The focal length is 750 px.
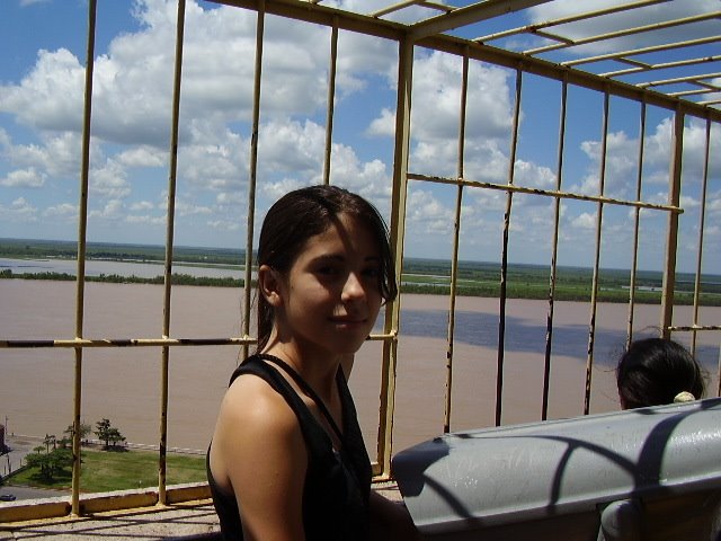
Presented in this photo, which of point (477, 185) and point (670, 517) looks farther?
point (477, 185)

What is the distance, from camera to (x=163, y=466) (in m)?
3.87

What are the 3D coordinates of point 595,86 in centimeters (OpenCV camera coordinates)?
(173, -136, 551)

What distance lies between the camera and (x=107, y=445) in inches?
445

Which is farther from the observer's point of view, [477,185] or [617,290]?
[617,290]

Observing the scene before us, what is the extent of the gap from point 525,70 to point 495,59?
10.2 inches

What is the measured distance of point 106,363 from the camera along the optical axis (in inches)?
728

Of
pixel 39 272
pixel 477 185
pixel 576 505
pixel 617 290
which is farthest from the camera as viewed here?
pixel 617 290

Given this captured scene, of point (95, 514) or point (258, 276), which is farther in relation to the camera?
point (95, 514)

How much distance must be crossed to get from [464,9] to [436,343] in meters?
16.8

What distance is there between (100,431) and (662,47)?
10.0 m

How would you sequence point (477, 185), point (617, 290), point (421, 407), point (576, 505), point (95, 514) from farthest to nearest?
point (617, 290) > point (421, 407) > point (477, 185) > point (95, 514) > point (576, 505)

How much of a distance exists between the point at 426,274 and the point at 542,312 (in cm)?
2777

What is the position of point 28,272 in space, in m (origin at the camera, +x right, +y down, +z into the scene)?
(-17.56, 0.09, 39.53)

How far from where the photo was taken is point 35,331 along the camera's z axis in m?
18.4

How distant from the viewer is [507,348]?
2177cm

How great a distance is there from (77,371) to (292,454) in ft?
9.01

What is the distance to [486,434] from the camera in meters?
1.30

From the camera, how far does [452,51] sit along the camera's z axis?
4691 millimetres

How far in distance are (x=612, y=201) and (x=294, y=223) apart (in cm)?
474

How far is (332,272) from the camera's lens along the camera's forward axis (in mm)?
1306

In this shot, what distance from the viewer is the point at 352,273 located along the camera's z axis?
51.3 inches

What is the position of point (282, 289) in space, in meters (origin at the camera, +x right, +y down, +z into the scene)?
(-0.14, 0.03, 1.36)
